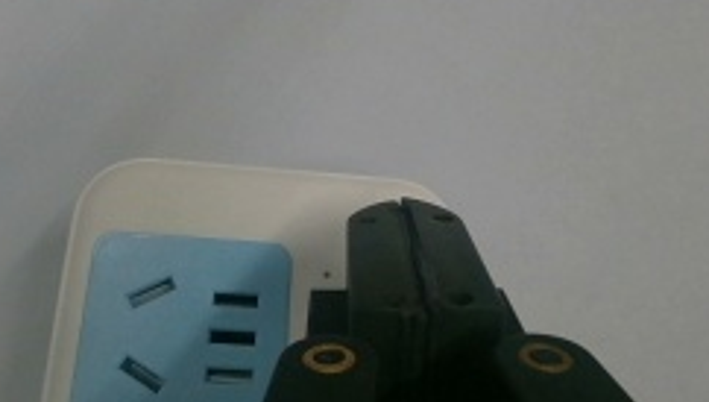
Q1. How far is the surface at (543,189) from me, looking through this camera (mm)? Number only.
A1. 159

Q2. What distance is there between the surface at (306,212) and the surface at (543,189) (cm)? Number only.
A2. 7.1

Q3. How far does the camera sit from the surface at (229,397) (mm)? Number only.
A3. 103

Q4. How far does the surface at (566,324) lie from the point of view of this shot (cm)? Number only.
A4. 14.9

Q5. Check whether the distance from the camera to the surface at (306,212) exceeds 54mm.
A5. Yes

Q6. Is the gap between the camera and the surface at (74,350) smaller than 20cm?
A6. Yes

